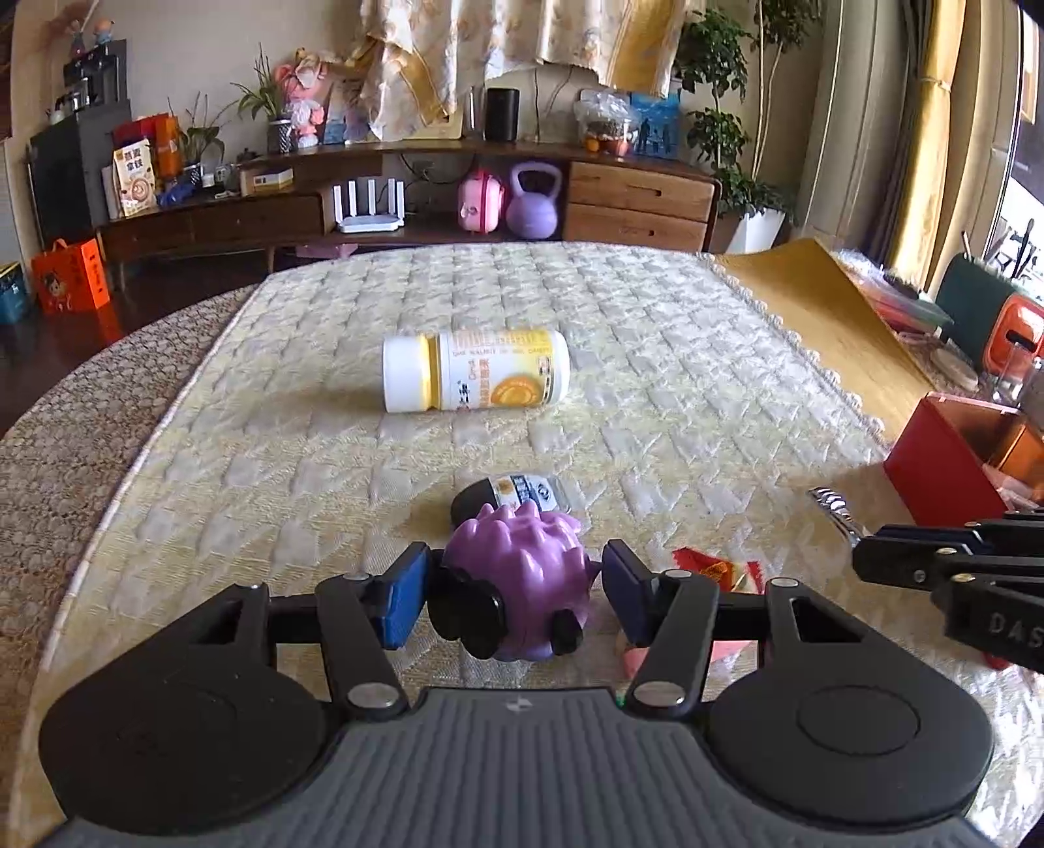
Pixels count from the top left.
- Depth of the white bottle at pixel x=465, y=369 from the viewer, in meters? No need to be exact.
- From the viewpoint of this photo, the white bottle at pixel x=465, y=369 is 0.27 m away.
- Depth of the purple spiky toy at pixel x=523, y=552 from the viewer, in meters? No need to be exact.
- From the viewpoint of this photo, the purple spiky toy at pixel x=523, y=552 is 0.13 m away.
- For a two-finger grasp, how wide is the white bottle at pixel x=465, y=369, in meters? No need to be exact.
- To grasp the white bottle at pixel x=465, y=369, the gripper must open about 0.04 m.
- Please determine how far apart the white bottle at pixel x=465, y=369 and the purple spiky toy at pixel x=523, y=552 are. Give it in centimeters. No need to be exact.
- From the white bottle at pixel x=465, y=369 to the purple spiky toy at pixel x=523, y=552 it is 16 cm.
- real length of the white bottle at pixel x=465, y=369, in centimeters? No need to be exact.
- The overall length of the white bottle at pixel x=465, y=369 works out to 11 cm.
